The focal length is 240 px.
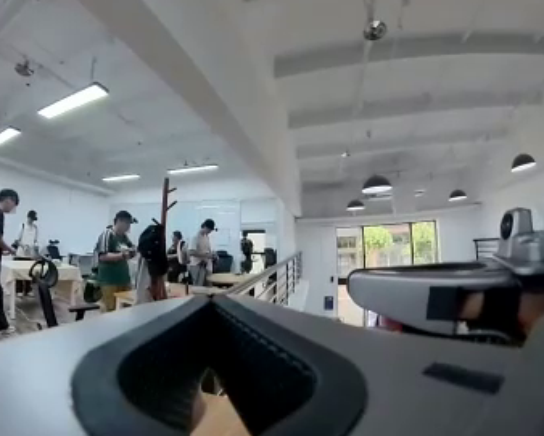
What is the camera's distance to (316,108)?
4371 millimetres

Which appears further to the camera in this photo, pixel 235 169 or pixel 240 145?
pixel 235 169

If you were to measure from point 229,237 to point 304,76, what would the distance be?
363.5 centimetres

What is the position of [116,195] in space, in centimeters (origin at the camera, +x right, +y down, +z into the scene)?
(-408.2, -50.7, 553.1)

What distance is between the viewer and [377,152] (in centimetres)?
567.9

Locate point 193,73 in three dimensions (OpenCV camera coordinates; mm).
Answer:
(-351, -698, 989)

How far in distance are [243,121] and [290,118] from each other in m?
3.132

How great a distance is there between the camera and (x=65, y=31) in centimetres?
153.1

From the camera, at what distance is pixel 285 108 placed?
4.257 meters

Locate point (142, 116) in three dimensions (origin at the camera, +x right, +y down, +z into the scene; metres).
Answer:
(-2.318, -1.843, 3.716)

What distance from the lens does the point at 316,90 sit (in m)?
3.767

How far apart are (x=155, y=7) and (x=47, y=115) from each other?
2.645 m

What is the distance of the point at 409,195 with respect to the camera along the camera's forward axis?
22.911 ft

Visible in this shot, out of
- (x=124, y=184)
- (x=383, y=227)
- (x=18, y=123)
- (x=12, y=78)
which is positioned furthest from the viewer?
(x=383, y=227)

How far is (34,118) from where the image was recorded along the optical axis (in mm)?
2932

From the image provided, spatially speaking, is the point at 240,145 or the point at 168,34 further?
the point at 240,145

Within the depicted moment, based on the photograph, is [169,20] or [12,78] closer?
[169,20]

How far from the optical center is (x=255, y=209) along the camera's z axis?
5662 mm

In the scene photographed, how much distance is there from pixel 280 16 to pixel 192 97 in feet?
6.534

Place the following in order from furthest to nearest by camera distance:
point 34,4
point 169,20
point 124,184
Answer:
point 124,184 → point 34,4 → point 169,20

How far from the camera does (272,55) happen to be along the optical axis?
290.9 cm

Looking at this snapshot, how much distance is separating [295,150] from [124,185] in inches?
176.70

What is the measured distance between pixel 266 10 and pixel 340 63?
4.234 feet
